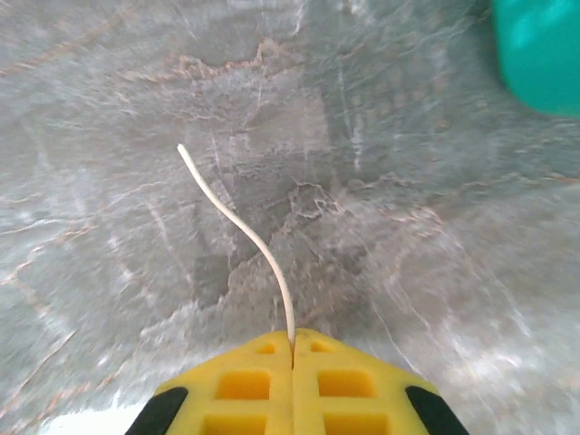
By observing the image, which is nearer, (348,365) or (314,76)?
(348,365)

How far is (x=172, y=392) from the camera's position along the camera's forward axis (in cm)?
6.3

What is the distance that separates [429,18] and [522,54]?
0.096ft

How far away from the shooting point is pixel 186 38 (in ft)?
0.326

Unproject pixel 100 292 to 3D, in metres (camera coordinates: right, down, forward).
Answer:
(-0.058, 0.023, 0.105)

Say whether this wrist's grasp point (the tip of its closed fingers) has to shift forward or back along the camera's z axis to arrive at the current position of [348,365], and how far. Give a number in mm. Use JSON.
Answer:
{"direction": "back", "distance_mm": 21}

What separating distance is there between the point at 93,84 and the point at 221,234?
5.6cm

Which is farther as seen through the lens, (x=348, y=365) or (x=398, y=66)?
(x=398, y=66)

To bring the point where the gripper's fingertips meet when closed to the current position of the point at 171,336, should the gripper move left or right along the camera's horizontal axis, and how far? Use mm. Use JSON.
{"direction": "left", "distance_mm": 37}

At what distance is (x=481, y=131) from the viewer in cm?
10.5

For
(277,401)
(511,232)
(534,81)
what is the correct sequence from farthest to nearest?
(511,232)
(534,81)
(277,401)

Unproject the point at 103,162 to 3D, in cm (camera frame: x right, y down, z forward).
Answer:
(-5.5, -1.5, 10.2)

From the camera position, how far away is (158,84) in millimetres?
100

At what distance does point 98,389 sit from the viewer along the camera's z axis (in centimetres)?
10.8

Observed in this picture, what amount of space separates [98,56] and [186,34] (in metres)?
0.026

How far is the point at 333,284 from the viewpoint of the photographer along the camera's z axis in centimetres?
10.7

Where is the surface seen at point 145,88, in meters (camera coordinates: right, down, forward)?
(-0.042, -0.036, 0.100)

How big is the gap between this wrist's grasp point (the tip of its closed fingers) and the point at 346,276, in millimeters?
27

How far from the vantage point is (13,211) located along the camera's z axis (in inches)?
4.02

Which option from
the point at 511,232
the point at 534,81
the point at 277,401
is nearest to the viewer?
the point at 277,401

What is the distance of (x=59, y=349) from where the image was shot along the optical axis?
0.349ft

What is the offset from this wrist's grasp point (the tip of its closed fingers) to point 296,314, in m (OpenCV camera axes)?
(0.001, -0.005, 0.014)

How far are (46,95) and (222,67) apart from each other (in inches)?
1.99

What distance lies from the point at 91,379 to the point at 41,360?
0.016 metres

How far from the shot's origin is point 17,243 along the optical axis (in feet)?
0.338

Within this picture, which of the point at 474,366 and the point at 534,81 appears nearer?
the point at 534,81

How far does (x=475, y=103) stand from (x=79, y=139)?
0.116 m
